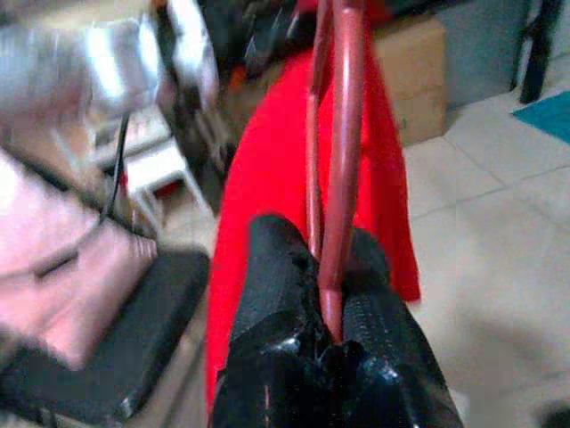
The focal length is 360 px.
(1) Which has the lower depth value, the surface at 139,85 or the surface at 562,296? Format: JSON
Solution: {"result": "surface at 139,85"}
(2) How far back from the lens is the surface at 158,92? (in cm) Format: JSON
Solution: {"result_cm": 26.3}
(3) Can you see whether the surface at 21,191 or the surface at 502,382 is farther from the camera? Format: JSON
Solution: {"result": "surface at 502,382"}
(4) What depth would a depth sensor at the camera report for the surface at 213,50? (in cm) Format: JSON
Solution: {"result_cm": 25.0}
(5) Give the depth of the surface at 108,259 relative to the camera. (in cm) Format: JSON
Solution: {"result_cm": 74.7}
